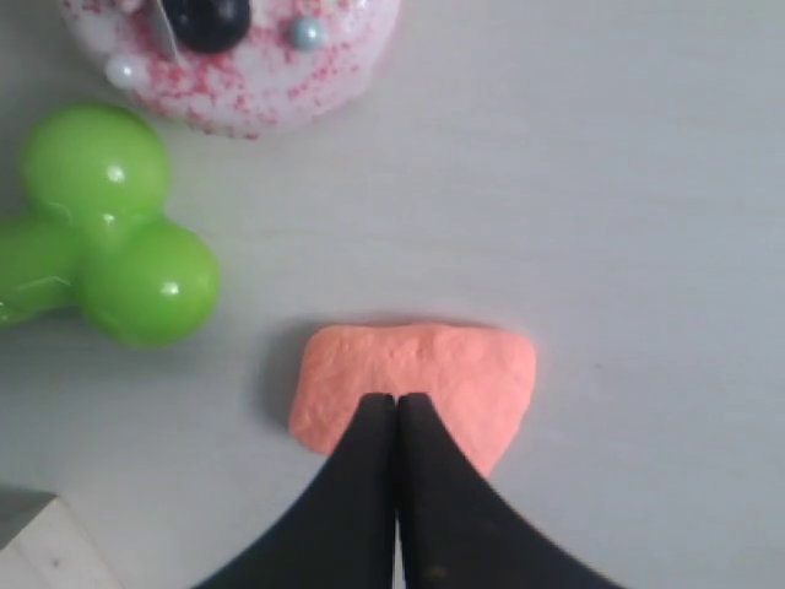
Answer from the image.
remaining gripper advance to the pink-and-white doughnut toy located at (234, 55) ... 0.6 in.
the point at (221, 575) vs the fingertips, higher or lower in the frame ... Lower.
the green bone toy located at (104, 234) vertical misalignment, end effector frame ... 1.4 in up.
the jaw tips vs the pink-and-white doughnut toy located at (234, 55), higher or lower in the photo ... Lower.
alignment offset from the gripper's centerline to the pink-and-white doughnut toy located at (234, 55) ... 1.2 in left, 2.8 in up.
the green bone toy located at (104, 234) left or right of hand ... Left.
